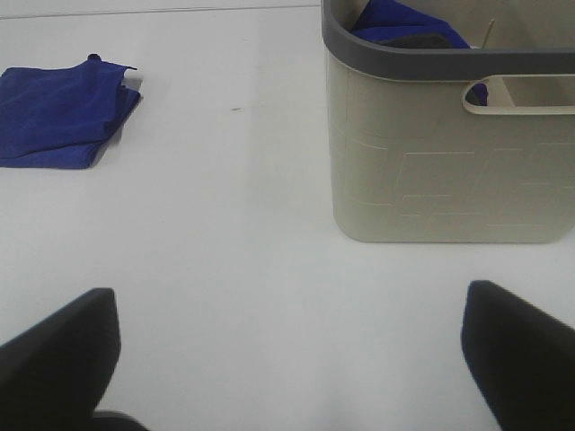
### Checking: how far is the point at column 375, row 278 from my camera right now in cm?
Around 40.1 cm.

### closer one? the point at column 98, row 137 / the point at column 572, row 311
That's the point at column 572, row 311.

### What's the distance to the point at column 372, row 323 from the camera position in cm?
Estimated at 37.5 cm.

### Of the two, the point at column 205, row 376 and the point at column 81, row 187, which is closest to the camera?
The point at column 205, row 376 sits closer.

